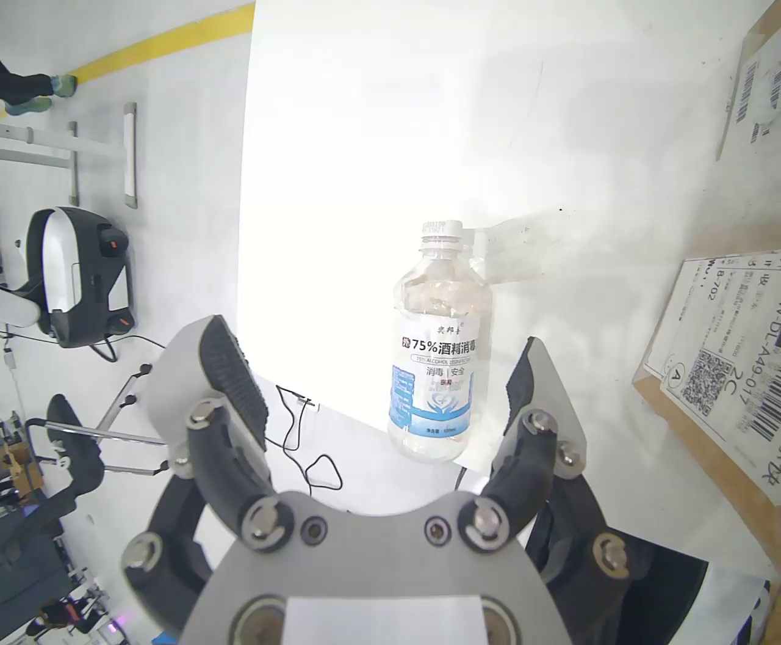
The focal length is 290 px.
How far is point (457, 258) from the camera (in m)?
0.212
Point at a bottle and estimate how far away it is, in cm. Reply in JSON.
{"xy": [440, 303], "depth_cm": 19.6}
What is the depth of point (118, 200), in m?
1.438
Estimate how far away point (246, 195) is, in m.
0.321
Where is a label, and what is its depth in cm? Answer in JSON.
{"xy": [435, 350], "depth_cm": 20.1}
